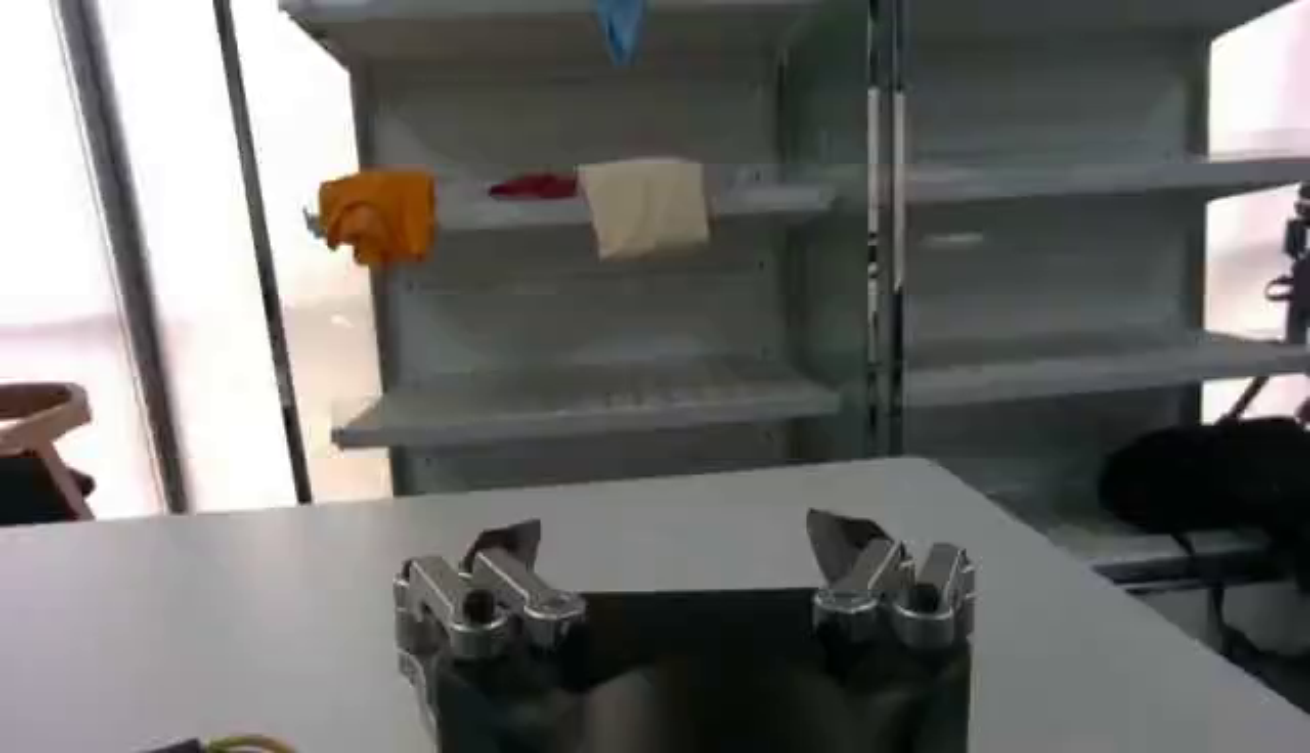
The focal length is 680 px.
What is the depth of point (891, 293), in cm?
109.1
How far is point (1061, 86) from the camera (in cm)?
153.1
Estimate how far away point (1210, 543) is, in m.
1.268
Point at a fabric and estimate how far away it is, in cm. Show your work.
Location: (643, 195)
Opposite edges: (591, 213), (705, 200)
Size in the image = √((705 − 591)² + (213 − 200)²) = 115 px
True size ≈ 19.3 cm
Distance = focal length × true size ÷ size in the image = 680 × 19.3 ÷ 115 = 114.1 cm
